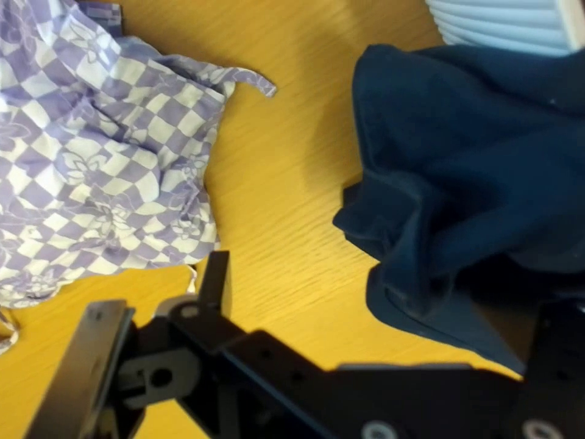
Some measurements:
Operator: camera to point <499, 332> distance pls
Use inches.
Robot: 5.8 inches
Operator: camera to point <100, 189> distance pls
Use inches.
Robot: 10.2 inches
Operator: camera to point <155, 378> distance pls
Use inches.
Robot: 4.4 inches
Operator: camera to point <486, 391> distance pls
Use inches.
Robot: 3.6 inches
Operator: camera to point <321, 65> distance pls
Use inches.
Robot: 11.1 inches
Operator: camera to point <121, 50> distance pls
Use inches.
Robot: 9.0 inches
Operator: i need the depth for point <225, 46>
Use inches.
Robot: 10.8 inches
